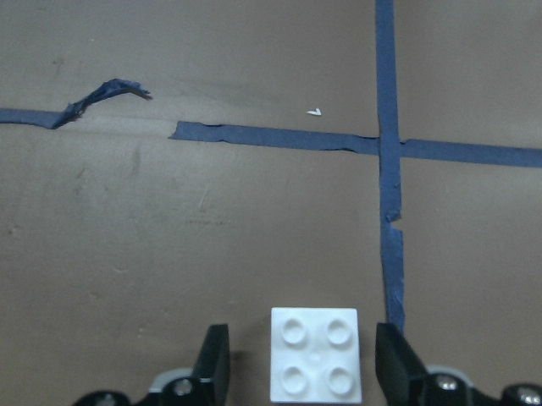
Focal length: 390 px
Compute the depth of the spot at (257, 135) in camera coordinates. 19.2 cm
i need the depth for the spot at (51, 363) 15.6 cm
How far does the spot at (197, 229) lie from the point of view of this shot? 17.6 cm
